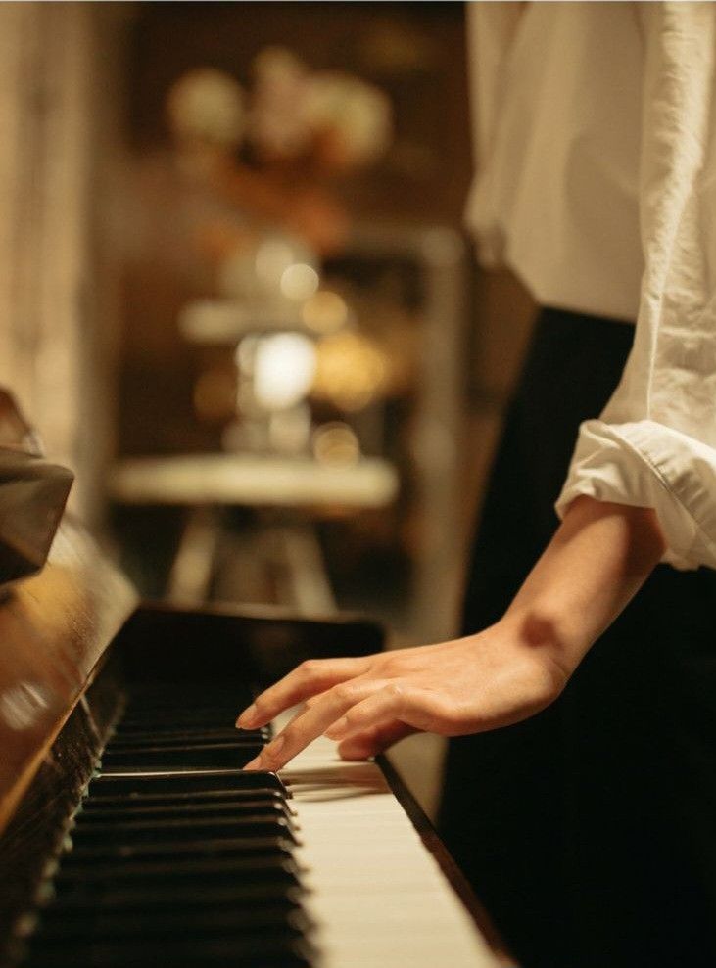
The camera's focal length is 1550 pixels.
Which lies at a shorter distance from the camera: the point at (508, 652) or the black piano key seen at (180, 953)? black piano key seen at (180, 953)
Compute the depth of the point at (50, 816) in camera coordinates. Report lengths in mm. 590
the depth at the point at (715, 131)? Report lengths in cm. 74.3
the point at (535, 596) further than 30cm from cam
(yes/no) yes
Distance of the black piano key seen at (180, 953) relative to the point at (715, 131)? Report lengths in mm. 462
